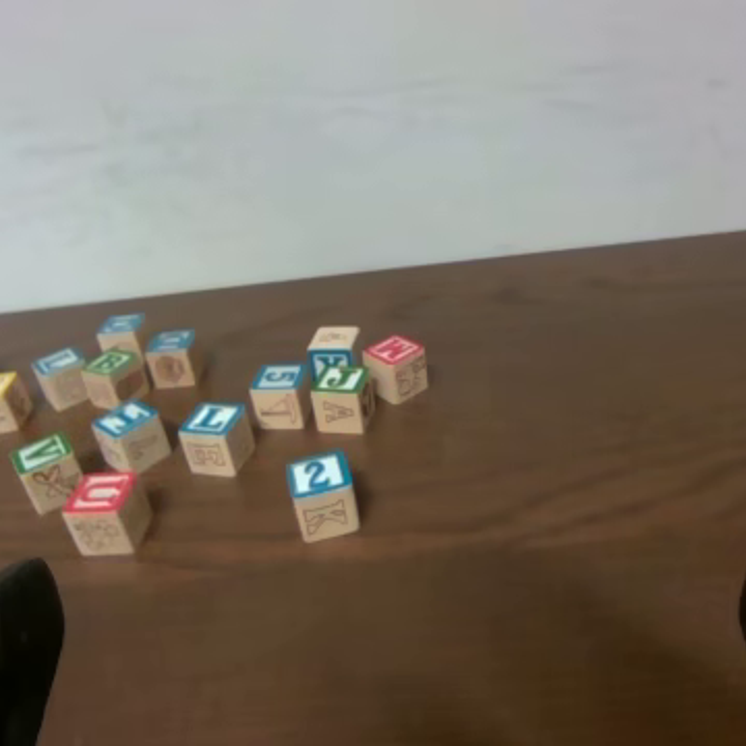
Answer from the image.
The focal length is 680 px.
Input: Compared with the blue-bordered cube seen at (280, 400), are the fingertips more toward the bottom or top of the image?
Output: bottom
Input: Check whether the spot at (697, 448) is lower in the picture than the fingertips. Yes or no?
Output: no
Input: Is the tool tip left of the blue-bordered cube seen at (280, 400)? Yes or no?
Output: no
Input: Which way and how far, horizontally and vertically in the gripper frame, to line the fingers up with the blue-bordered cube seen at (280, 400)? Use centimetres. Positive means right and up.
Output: -6.6, -11.6
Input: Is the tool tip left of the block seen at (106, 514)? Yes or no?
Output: no
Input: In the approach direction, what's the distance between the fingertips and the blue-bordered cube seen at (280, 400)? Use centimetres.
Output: 29.2
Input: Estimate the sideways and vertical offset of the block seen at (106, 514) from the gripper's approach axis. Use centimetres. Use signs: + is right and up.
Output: -13.9, -13.0
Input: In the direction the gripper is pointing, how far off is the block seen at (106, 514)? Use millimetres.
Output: 197
